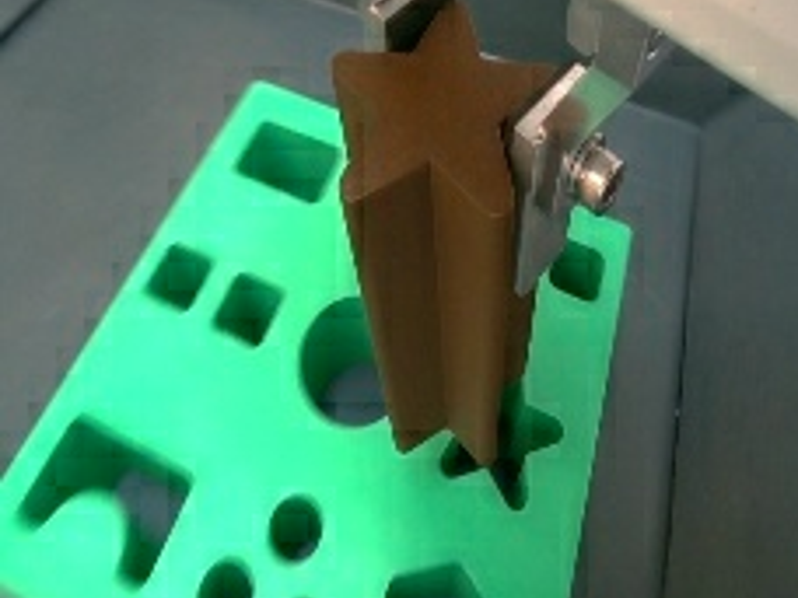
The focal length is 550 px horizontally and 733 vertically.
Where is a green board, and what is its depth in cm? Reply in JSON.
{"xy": [267, 582], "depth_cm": 21.0}
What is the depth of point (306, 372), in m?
0.260
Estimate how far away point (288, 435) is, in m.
0.236
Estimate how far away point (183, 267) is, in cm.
28.3
